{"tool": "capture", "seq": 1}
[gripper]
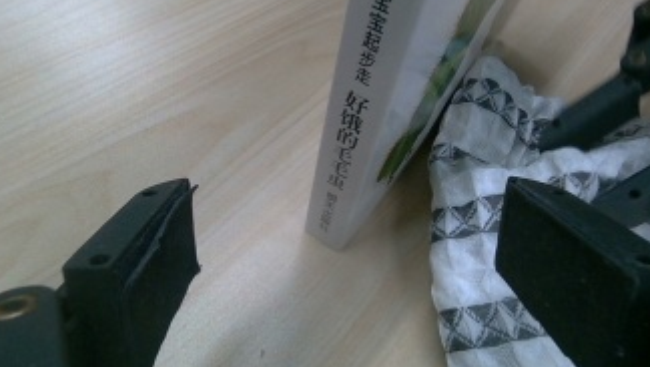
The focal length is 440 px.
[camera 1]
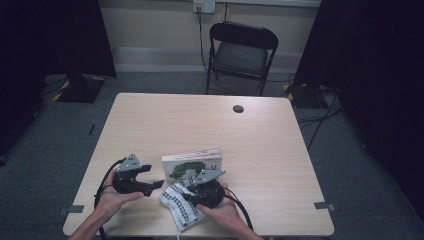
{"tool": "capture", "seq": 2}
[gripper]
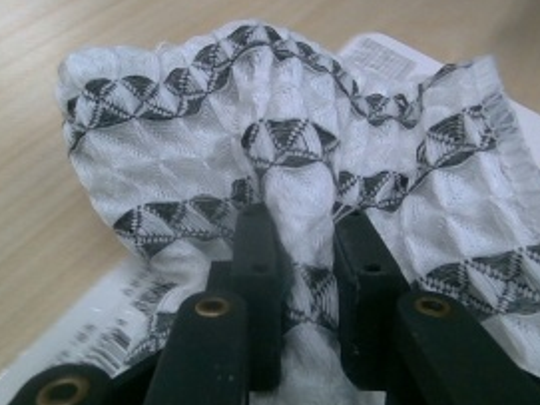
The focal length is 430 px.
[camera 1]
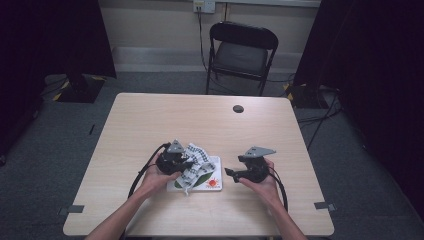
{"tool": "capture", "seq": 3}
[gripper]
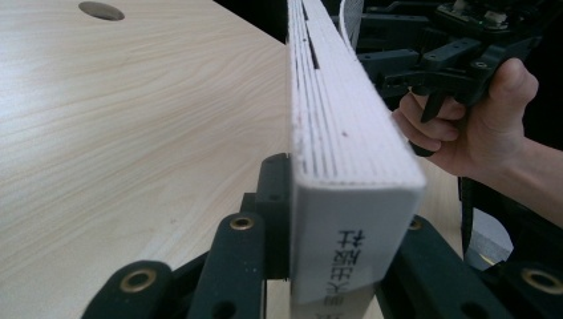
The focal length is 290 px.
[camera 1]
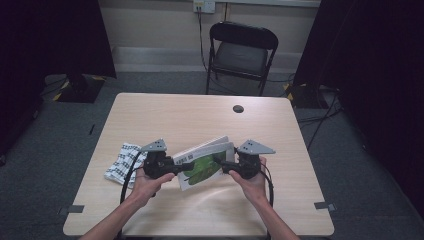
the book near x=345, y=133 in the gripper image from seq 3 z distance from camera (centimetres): 5.4
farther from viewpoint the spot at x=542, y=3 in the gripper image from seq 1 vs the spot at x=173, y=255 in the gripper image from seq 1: spot at x=542, y=3 in the gripper image from seq 1
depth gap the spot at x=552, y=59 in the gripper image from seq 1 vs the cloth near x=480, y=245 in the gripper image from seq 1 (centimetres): 11.8
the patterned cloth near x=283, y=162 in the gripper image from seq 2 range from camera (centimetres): 8.7
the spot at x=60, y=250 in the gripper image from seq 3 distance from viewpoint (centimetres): 16.0
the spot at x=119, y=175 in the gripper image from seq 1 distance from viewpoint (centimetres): 16.9
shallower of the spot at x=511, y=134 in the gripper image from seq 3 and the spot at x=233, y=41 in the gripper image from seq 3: spot at x=511, y=134 in the gripper image from seq 3
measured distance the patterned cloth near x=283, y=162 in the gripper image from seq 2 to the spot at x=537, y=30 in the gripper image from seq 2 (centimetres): 18.3
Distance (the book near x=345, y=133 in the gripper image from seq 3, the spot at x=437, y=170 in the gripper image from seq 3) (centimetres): 42.1
